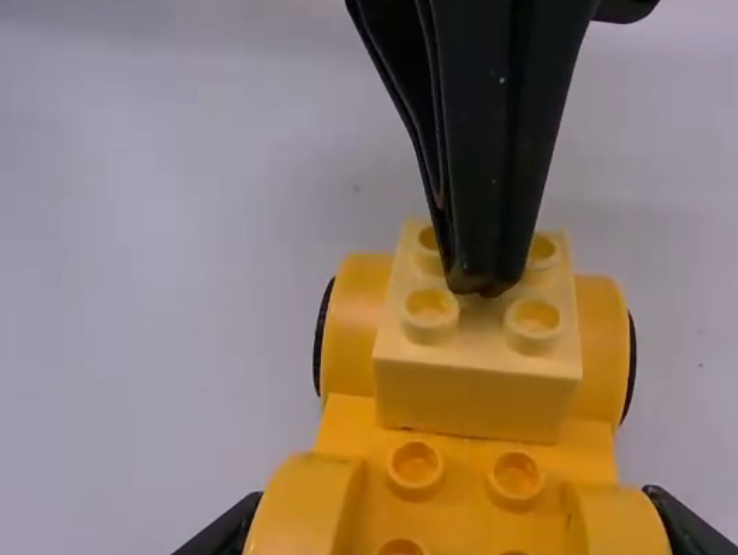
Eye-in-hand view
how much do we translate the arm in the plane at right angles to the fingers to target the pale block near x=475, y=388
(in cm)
0.4 right / 2.5 up
